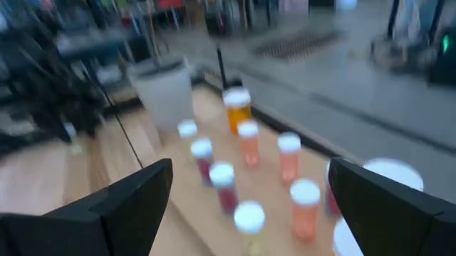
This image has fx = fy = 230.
Which statement about distance from the camera is false: the orange bottle at column 304, row 189 is nearer or the pink bottle at column 247, row 128 is nearer?
1. the orange bottle is nearer
2. the pink bottle is nearer
2
If the photo is revealed on screen with an upward wipe, which of the pink bottle at column 247, row 128 or the red-filled bottle at column 222, row 170 shows up first?
1. the red-filled bottle
2. the pink bottle
1
Counting the orange bottle at column 304, row 189 and the red-filled bottle at column 222, row 170, how many lie further left in the image than the red-filled bottle at column 222, row 170: one or none?
1. one
2. none
2
From the camera's spot, on which side of the red-filled bottle at column 222, row 170 should I tell someone to look for the orange bottle at column 304, row 189, right or left?
1. right
2. left
1
